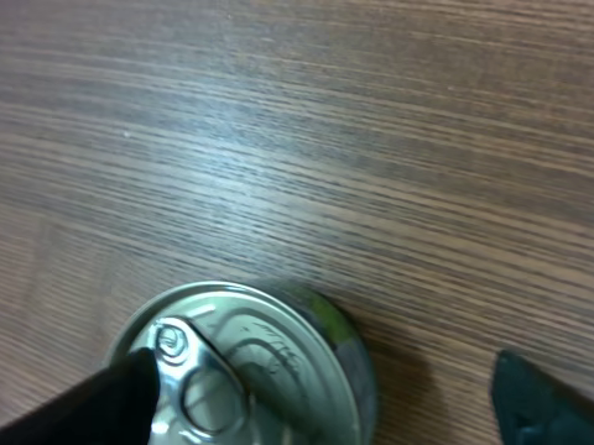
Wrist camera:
Question: Which of the spot at pixel 89,412 or the spot at pixel 410,230 is the shorter distance from the camera?
a. the spot at pixel 89,412
b. the spot at pixel 410,230
Answer: a.

Question: Compute the depth of the spot at pixel 416,210 in camera coordinates.
a. 18.4 cm
b. 12.3 cm
Answer: b.

Question: If I'm looking through this camera, how far away is the spot at pixel 453,385?
a. 6.3 cm
b. 11.6 cm
c. 1.9 cm
d. 3.4 cm
Answer: b.

Question: What depth would a depth sensor at the camera report for the spot at pixel 243,338?
a. 18.0 cm
b. 10.0 cm
Answer: b.

Question: Can you tell how far the spot at pixel 578,257 is from the camera?
a. 10.7 cm
b. 2.3 cm
c. 5.0 cm
Answer: a.

Question: depth of the spot at pixel 453,319
a. 4.2 cm
b. 11.7 cm
c. 7.0 cm
d. 2.5 cm
Answer: b.

Question: Now find how far the spot at pixel 453,319 is from the spot at pixel 416,210.
a. 0.8 cm
b. 3.5 cm
c. 1.6 cm
d. 7.4 cm
Answer: b.

